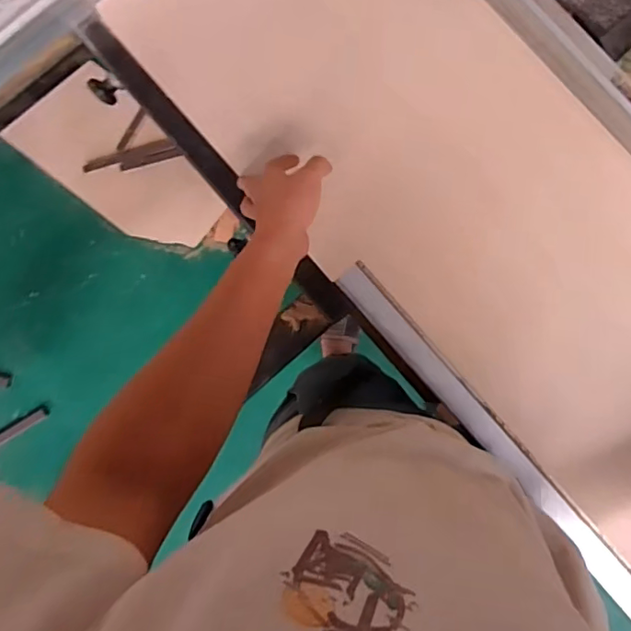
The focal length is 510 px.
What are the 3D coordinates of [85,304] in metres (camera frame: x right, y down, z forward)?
(-0.599, -0.058, 1.581)

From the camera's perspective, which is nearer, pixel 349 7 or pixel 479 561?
pixel 479 561

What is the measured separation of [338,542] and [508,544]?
0.525 feet

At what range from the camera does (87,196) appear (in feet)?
5.044

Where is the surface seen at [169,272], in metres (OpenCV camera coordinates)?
(-0.383, -0.140, 1.547)

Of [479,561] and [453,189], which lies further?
[453,189]

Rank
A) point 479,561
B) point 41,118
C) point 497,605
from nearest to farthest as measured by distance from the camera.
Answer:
point 497,605 < point 479,561 < point 41,118

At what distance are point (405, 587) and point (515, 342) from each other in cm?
42.8

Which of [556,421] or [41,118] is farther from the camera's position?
[41,118]

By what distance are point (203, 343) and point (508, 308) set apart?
15.53 inches

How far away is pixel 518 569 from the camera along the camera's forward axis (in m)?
0.375

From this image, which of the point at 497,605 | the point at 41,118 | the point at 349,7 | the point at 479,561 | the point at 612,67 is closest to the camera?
the point at 497,605

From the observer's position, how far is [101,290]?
5.157 ft

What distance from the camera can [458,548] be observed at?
1.189 feet

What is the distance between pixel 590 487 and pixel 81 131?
1472mm

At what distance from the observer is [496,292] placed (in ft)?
2.133

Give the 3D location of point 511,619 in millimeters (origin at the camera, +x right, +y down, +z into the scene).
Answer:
(119, 174, 318)

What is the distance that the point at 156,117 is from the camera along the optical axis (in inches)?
26.87

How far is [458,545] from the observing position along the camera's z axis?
366 mm

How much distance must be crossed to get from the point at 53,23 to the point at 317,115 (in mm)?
345

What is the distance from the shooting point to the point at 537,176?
0.596 metres

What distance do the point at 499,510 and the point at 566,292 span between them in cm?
31.9

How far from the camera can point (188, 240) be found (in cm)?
152.5
